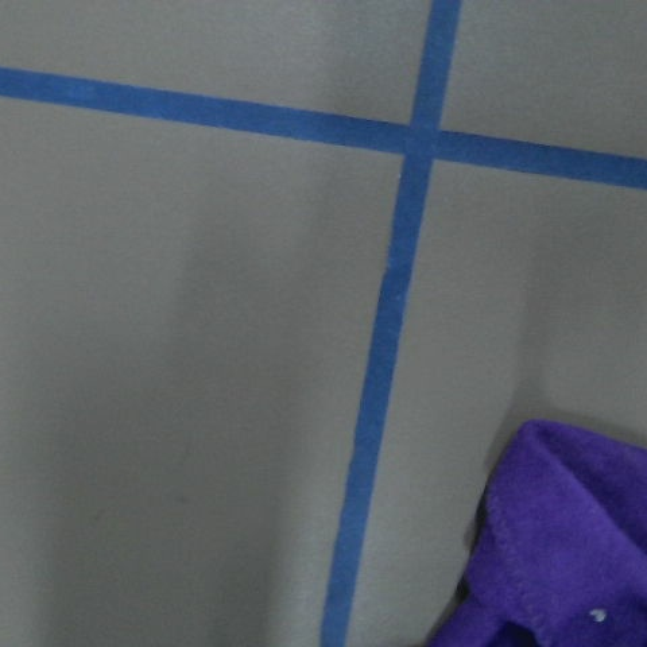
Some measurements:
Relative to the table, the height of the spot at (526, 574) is 24 mm.
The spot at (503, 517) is 20 mm above the table.
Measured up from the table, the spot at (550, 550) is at 23 mm.
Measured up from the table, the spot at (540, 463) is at 20 mm.
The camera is 218 mm above the table.
